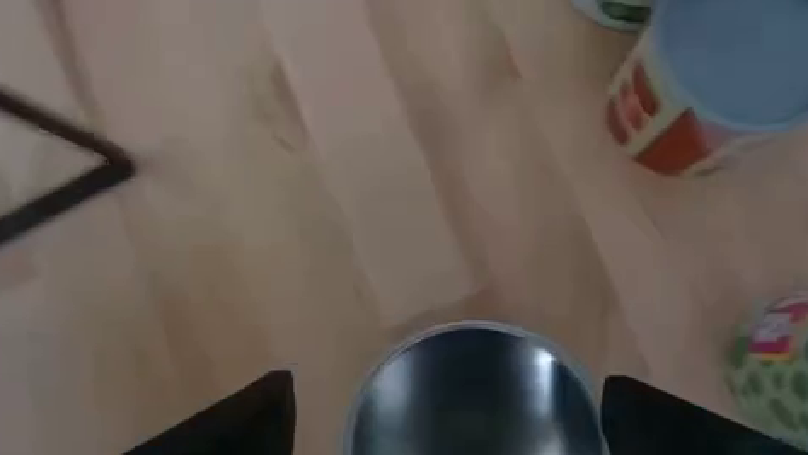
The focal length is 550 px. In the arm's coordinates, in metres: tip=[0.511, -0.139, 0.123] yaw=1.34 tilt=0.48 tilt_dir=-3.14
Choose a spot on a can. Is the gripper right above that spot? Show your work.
Can: pixel (742, 63)
Spot straight below the gripper: (472, 389)
Error right in the picture ≈ 0.087 m
Error up in the picture ≈ 0.104 m
Picture right, in the arm's axes = (cos(yaw), sin(yaw)) = (cos(1.34), sin(1.34)) = (0.229, 0.973)
Picture up, in the arm's axes = (-sin(yaw), cos(yaw)) = (-0.973, 0.229)
Move = error right * picture right + error up * picture up = 0.087 * (0.229, 0.973) + 0.104 * (-0.973, 0.229) = (-0.081, 0.108) m
Goal = tip + move = (0.511, -0.139) + (-0.081, 0.108) = (0.430, -0.031) m
Length of the move = sqrt((-0.081)^2 + 0.108^2) = 0.135 m
Lined up (within 0.02 m)? 0.135 >= 0.02, so no
